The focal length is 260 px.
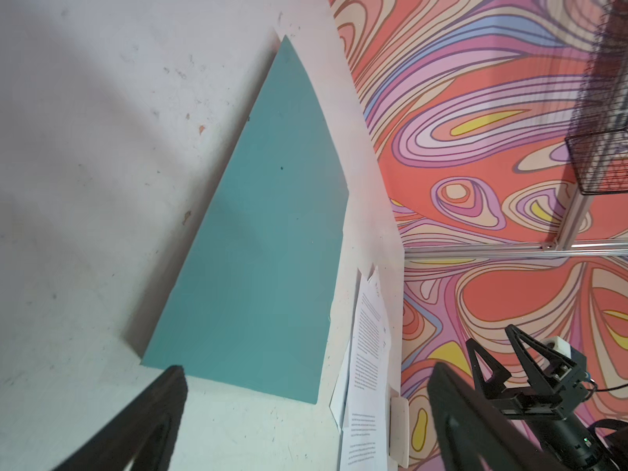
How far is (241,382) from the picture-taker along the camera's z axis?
21.1 cm

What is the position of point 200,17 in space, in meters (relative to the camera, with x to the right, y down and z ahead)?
(-0.088, -0.157, 0.196)

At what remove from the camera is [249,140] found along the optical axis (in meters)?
0.23

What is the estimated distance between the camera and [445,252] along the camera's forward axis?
97.1 centimetres

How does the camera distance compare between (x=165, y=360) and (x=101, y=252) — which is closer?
(x=101, y=252)

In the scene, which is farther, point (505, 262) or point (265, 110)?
point (505, 262)

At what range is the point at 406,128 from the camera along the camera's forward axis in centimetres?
65.7

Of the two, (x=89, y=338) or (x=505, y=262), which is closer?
(x=89, y=338)

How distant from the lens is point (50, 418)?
11.0 cm

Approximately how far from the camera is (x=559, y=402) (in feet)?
1.11

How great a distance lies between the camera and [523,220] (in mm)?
815

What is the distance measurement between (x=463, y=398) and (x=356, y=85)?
63.2cm

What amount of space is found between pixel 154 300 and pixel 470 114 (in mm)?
699

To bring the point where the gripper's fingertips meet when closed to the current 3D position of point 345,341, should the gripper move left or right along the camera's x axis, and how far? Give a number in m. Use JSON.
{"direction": "right", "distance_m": 0.053}

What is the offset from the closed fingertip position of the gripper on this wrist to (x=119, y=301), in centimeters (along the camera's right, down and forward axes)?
(-9.9, -1.7, 4.2)

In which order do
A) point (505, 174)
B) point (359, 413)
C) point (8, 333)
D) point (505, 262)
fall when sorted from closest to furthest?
point (8, 333) < point (359, 413) < point (505, 174) < point (505, 262)

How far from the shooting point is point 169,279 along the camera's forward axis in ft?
0.53

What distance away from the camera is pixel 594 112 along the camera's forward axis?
538 mm

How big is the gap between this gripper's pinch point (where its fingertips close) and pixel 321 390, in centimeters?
27.3

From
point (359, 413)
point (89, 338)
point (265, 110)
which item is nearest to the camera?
point (89, 338)

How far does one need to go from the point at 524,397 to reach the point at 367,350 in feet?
0.74

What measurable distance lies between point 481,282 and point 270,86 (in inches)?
35.32

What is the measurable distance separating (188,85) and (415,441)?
894 mm

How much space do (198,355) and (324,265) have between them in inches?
8.23

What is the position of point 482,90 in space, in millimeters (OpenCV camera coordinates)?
(351, -285, 565)

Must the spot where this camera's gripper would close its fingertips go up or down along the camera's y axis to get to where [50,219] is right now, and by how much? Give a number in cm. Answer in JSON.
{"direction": "up", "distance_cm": 5.6}

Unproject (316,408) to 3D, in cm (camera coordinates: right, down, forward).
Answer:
(0.2, 19.4, 32.1)
